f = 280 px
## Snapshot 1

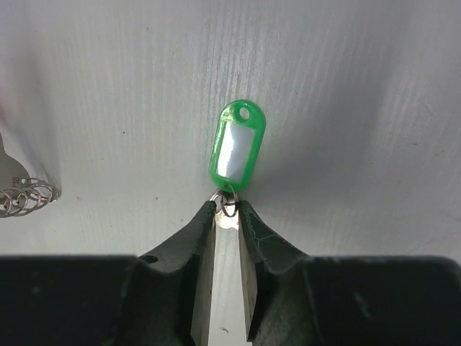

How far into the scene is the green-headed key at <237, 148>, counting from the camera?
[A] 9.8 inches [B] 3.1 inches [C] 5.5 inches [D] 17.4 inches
C
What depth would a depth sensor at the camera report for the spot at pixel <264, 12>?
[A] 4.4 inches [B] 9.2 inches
A
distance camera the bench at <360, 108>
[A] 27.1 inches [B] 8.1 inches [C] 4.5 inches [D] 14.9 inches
C
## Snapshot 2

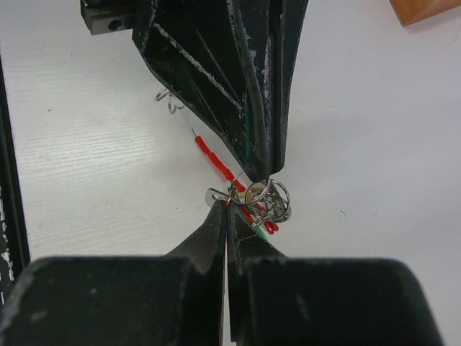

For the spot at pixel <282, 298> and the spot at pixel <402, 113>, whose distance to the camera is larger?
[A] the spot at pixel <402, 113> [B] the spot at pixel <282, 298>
A
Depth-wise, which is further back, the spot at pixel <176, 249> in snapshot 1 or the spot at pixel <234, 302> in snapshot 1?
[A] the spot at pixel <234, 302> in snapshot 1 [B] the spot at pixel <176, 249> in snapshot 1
A
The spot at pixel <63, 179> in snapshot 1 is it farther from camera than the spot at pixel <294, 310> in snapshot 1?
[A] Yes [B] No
A
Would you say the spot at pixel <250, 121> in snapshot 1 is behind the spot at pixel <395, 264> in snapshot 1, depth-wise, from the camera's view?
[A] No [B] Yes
B
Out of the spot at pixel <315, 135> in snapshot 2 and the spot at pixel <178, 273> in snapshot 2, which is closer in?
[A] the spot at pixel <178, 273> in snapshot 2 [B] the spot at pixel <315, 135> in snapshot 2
A
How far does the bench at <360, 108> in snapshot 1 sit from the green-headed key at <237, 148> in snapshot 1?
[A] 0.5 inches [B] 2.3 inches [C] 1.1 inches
B
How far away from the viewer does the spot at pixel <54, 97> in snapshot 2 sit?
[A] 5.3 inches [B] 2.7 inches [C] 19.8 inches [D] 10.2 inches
D
